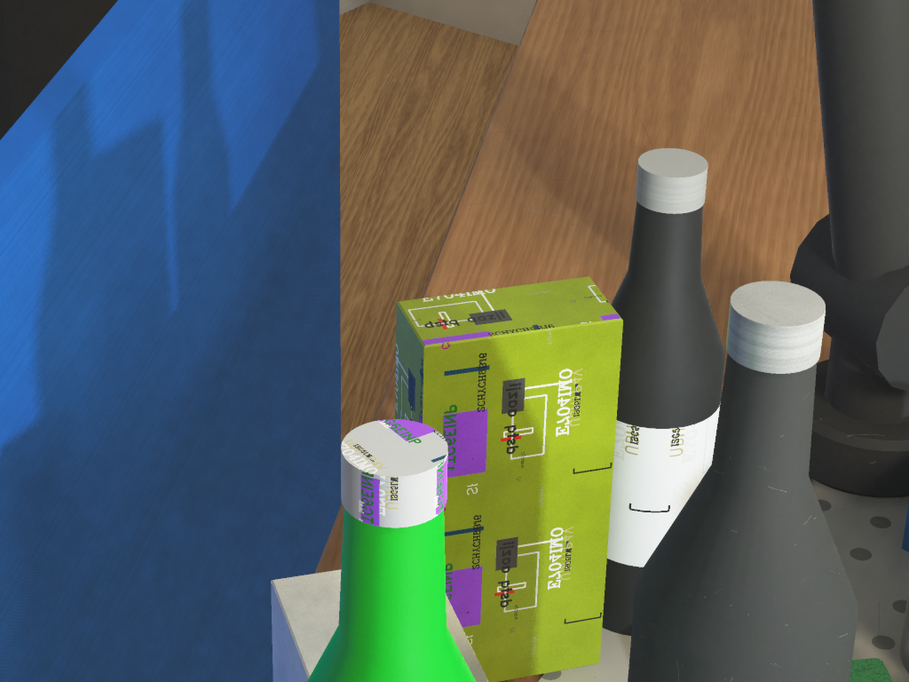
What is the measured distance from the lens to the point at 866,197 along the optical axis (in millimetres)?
1082

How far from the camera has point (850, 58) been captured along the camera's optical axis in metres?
1.041

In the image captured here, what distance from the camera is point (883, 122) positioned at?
1.056 m

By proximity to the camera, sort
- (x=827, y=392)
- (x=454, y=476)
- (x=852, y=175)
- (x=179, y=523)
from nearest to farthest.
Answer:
(x=454, y=476) → (x=852, y=175) → (x=827, y=392) → (x=179, y=523)

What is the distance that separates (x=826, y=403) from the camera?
116.7 centimetres

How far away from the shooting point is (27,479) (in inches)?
50.13

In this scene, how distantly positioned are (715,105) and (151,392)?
17.71 inches

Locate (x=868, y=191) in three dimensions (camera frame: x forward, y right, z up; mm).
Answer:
(1079, 200, 72)

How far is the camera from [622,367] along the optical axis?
3.224ft

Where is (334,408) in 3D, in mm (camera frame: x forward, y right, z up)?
(2183, -118, -66)

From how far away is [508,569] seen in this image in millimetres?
984

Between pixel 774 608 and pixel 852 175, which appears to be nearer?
pixel 774 608

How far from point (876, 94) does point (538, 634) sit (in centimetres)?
29.8

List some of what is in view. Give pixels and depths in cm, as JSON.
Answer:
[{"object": "bottle", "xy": [660, 372], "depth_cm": 97.8}]

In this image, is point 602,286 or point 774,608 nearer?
point 774,608

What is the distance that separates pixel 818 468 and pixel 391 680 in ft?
1.817

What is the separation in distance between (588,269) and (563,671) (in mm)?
402

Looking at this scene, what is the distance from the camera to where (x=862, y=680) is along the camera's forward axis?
37.75 inches
